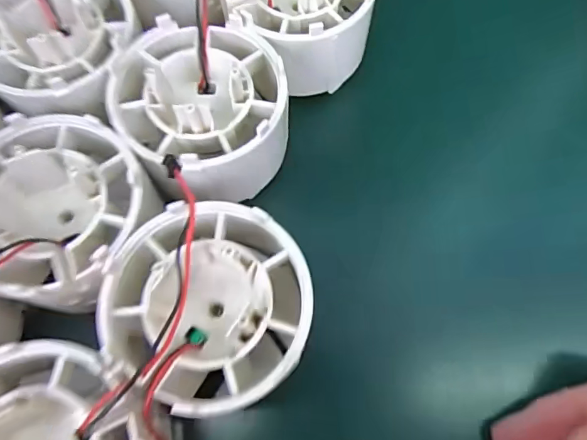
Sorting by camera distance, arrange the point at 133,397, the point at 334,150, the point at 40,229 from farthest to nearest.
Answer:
the point at 334,150 → the point at 40,229 → the point at 133,397

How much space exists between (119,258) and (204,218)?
0.023 meters

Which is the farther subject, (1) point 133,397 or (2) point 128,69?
(2) point 128,69

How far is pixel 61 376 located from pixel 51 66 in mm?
91

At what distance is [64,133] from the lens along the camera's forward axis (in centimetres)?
13.7

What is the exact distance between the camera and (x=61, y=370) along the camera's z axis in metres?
0.113

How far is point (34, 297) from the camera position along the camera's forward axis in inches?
4.68

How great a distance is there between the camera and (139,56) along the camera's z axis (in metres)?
0.145

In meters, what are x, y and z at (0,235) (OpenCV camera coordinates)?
(-0.077, 0.004, 0.125)

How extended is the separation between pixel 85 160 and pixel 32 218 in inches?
0.87

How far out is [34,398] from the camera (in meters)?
0.110

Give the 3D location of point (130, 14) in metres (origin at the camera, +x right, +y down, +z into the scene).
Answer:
(-0.051, -0.065, 0.150)

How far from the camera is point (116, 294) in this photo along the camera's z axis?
11.8 cm

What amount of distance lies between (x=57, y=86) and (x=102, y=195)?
0.119 ft

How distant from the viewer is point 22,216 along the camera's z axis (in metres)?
0.131

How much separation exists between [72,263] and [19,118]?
4.4 centimetres

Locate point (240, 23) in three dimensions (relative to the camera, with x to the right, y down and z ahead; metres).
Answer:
(-0.016, -0.060, 0.146)

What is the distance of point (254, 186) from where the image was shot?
16.5 cm

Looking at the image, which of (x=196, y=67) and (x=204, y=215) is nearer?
(x=204, y=215)

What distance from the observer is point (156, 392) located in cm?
11.0

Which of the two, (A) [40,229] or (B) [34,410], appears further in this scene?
(A) [40,229]

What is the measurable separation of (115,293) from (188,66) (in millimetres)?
72

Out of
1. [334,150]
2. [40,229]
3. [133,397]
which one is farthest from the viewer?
[334,150]
